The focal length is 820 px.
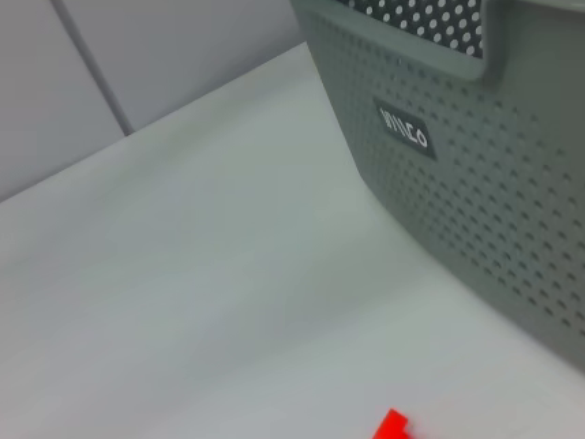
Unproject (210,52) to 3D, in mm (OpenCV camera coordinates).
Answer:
(-78, -159, 788)

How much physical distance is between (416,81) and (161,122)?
18.76 inches

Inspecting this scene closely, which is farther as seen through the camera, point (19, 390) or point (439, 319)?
point (19, 390)

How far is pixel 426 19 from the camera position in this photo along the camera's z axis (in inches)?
22.04

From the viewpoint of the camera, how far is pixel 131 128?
793 mm

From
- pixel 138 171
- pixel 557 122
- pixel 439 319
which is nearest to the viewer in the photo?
pixel 557 122

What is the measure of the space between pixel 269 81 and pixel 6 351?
34.9cm

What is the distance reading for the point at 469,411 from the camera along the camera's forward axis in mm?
379

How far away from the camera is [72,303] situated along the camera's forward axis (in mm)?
584

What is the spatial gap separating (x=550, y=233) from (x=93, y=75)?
54.1 centimetres

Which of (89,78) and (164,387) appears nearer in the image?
(164,387)

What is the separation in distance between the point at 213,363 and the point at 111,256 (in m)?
0.179

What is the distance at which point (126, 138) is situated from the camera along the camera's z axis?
31.12 inches

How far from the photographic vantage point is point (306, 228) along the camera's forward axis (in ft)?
1.799

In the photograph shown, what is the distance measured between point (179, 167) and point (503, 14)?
1.537 feet

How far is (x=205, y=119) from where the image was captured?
2.480ft

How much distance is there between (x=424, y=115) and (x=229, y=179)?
302 mm

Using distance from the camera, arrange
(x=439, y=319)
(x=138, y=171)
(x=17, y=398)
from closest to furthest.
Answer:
(x=439, y=319) < (x=17, y=398) < (x=138, y=171)

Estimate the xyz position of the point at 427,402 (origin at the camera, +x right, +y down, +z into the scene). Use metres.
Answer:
(0.064, 0.087, 0.392)

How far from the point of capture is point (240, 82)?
79.5 cm

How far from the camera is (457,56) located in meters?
0.306

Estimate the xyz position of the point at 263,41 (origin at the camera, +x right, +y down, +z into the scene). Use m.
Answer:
(-0.028, -0.172, 0.802)

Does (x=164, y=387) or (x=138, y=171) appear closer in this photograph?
(x=164, y=387)
